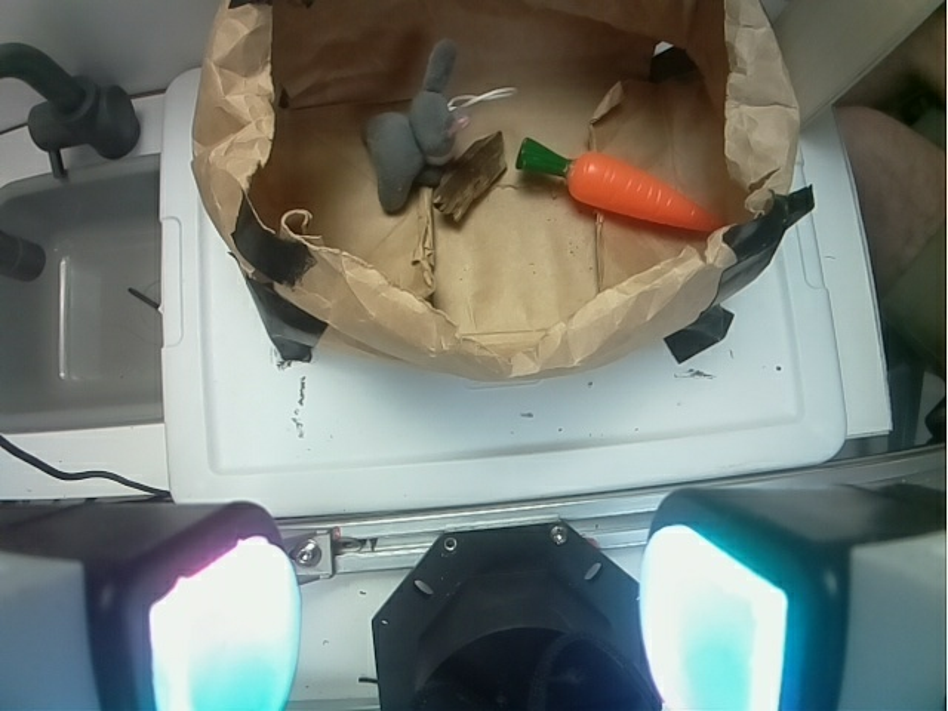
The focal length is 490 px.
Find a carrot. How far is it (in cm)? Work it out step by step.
Position in the image: (642, 193)
Edge pixels: (519, 155), (718, 221)
Apparent size = √((718 − 519)² + (221 − 155)²) = 210 px
Physical size ≈ 12.9 cm
Depth = focal length × physical size ÷ apparent size = 490 × 12.9 ÷ 210 = 30.1 cm
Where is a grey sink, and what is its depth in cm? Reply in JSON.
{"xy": [76, 296], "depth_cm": 44.1}
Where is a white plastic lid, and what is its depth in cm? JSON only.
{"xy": [519, 431], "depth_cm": 31.3}
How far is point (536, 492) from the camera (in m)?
0.310
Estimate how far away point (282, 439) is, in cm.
31.7
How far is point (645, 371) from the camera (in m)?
0.317
